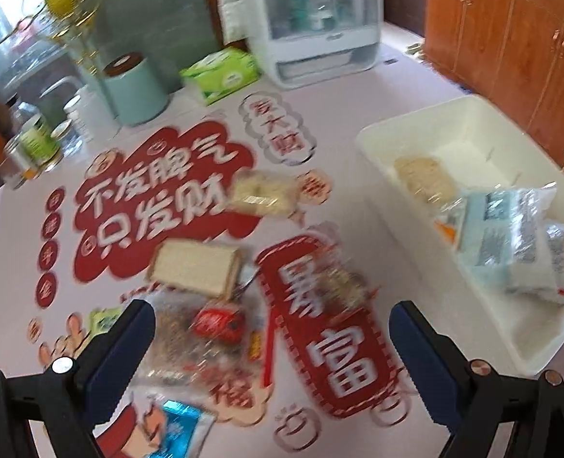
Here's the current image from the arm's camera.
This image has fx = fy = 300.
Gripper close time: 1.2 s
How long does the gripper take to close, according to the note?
1.2 s
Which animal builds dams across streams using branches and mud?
Beavers build dams across streams with branches and mud.
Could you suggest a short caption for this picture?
Robot gripper reaching over scattered snacks
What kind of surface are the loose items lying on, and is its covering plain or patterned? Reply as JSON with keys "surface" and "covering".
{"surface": "table", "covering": "patterned"}
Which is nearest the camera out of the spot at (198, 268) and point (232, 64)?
the spot at (198, 268)
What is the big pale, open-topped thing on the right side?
It is a cream-coloured bin with some packages inside.
